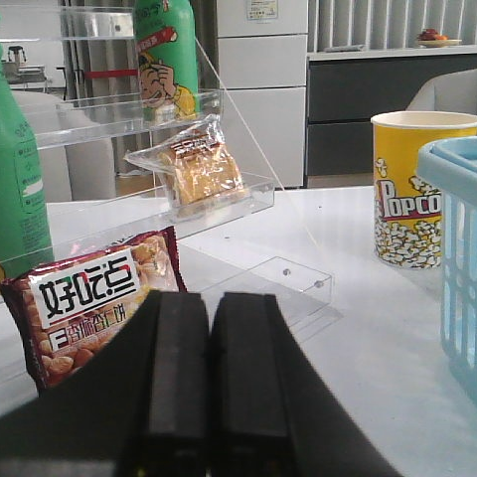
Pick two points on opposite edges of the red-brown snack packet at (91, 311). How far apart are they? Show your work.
True size ≈ 13.1 cm
Opposite edges: (21, 335), (182, 280)
Size in pixels = √((182 - 21)² + (335 - 280)²) = 170 px
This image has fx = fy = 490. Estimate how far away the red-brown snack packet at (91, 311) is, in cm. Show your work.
Depth = focal length × true size / size in pixels = 490 × 13.1 / 170 = 37.8 cm
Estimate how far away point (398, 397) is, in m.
0.387
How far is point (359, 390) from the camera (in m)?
0.398
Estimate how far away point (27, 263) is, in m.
0.360
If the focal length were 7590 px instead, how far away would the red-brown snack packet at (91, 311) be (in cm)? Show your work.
Depth = focal length × true size / size in pixels = 7590 × 13.1 / 170 = 584.9 cm
